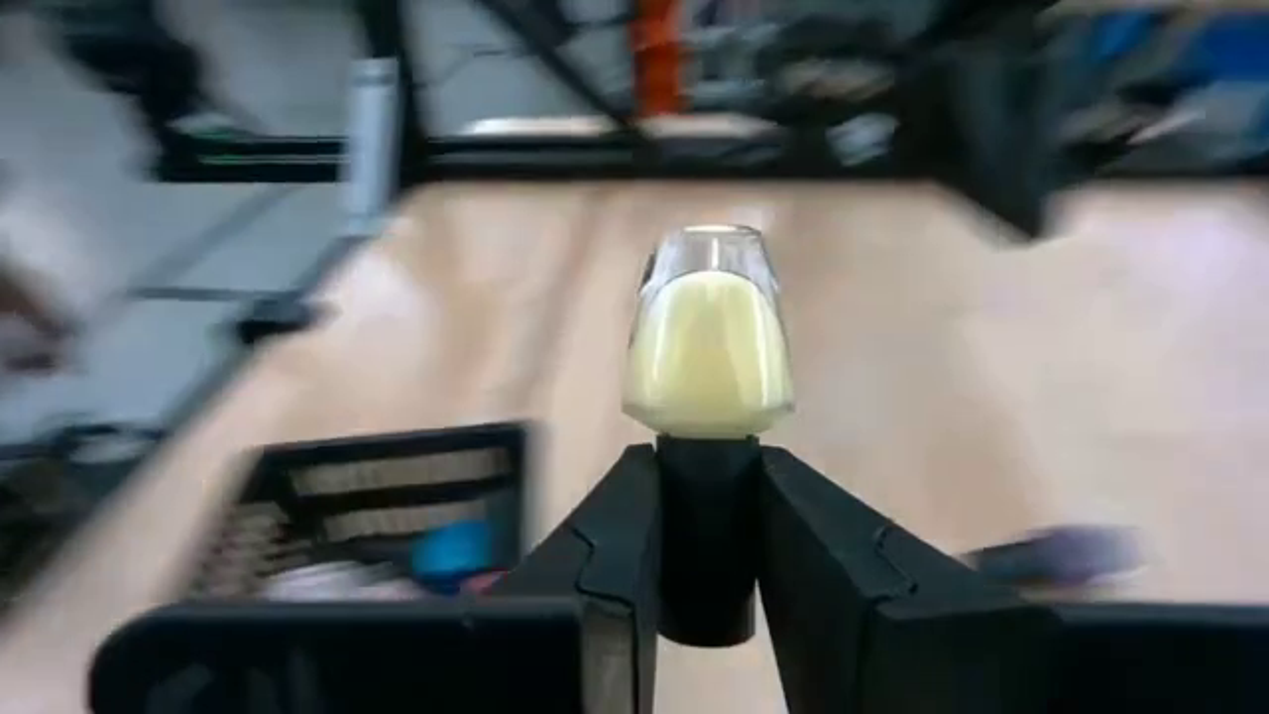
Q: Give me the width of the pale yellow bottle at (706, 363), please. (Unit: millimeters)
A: 23 mm
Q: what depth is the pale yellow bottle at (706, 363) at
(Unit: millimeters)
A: 94 mm
